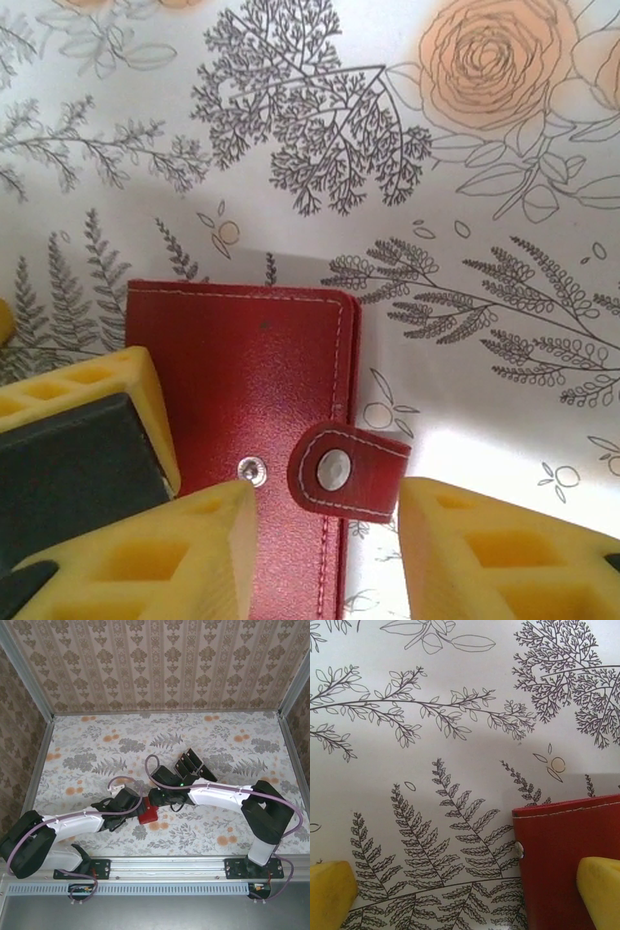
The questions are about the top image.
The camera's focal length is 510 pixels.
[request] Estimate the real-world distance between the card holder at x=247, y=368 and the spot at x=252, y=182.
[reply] Straight line: 5.9cm.
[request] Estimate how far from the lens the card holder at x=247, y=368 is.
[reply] The card holder at x=247, y=368 sits about 14.1cm away.
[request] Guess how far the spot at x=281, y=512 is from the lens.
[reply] The spot at x=281, y=512 sits about 14.0cm away.
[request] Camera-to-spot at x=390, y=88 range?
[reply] 14.3cm or so.
